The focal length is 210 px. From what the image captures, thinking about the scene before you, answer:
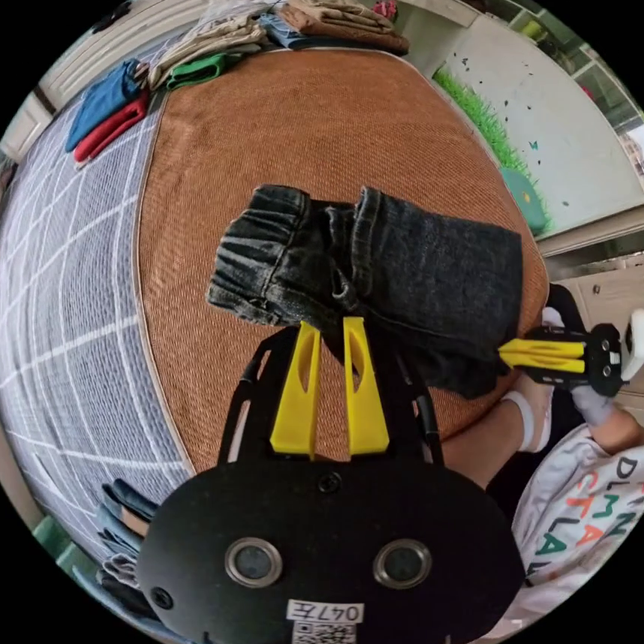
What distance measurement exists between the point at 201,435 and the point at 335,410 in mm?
212

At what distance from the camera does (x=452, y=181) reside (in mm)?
334

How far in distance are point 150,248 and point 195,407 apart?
0.883 ft

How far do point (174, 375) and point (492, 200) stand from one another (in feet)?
2.39

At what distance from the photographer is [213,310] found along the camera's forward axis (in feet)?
0.92

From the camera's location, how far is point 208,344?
27.9 centimetres

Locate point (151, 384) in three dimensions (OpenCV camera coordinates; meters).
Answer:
(-0.275, 0.099, 0.264)

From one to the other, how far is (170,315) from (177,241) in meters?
0.12

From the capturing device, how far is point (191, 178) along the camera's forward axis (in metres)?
0.29

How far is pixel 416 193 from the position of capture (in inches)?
12.69

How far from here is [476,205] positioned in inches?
13.15

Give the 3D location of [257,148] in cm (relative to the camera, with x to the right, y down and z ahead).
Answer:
(-12.2, -31.8, 30.0)

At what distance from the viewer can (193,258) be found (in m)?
0.28

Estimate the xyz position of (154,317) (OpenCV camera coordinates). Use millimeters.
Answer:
(-265, -8, 272)

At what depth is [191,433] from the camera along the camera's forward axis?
0.870 ft

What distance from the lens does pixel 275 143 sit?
302 mm

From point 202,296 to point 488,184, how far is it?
2.137 ft

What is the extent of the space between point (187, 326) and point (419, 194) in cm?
45.3
